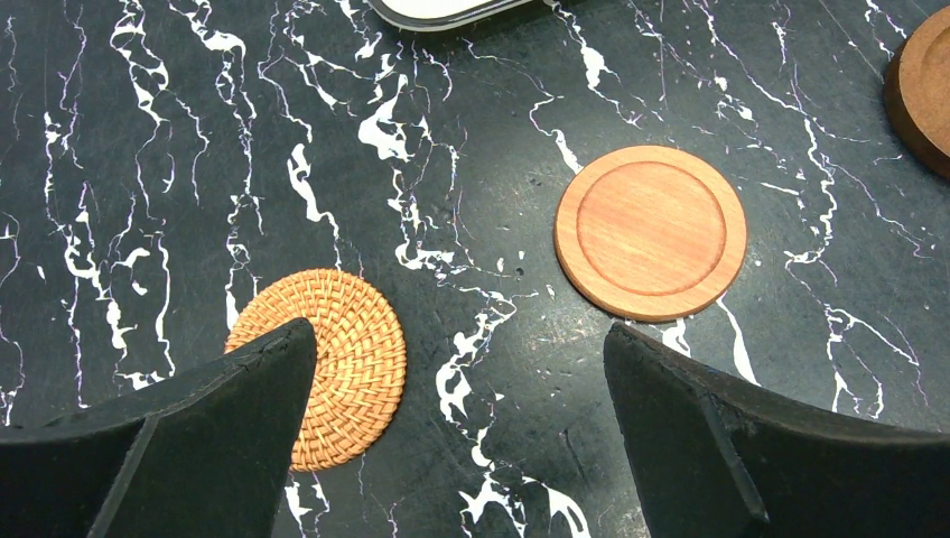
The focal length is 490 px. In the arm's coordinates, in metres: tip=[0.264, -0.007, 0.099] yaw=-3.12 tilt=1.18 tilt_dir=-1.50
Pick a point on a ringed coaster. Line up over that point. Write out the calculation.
Ringed coaster: at (651, 215)
Going straight down, the gripper lands at: (485, 365)
Gap right in the picture ~ 0.083 m
Gap up in the picture ~ 0.069 m
Picture right, in the arm's axes = (cos(yaw), sin(yaw)) = (cos(-3.12), sin(-3.12)) = (-1.000, -0.022)
Picture up, in the arm's axes = (-sin(yaw), cos(yaw)) = (0.022, -1.000)
Move = gap right * picture right + gap up * picture up = 0.083 * (-1.000, -0.022) + 0.069 * (0.022, -1.000) = (-0.081, -0.071) m
Goal = tip + move = (0.264, -0.007) + (-0.081, -0.071) = (0.183, -0.078) m
Length of the move = sqrt((-0.081)**2 + (-0.071)**2) = 0.108 m
Lined up to begin with (within 0.02 m)? 0.108 >= 0.02, so no
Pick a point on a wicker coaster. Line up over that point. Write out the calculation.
Wicker coaster: at (325, 296)
Going straight down, the gripper lands at: (485, 365)
Gap right in the picture ~ -0.081 m
Gap up in the picture ~ 0.036 m
Picture right, in the arm's axes = (cos(yaw), sin(yaw)) = (cos(-3.12), sin(-3.12)) = (-1.000, -0.022)
Picture up, in the arm's axes = (-sin(yaw), cos(yaw)) = (0.022, -1.000)
Move = gap right * picture right + gap up * picture up = -0.081 * (-1.000, -0.022) + 0.036 * (0.022, -1.000) = (0.082, -0.034) m
Goal = tip + move = (0.264, -0.007) + (0.082, -0.034) = (0.346, -0.041) m
Length of the move = sqrt(0.082**2 + (-0.034)**2) = 0.089 m
Lined up to begin with (within 0.02 m)? 0.089 >= 0.02, so no
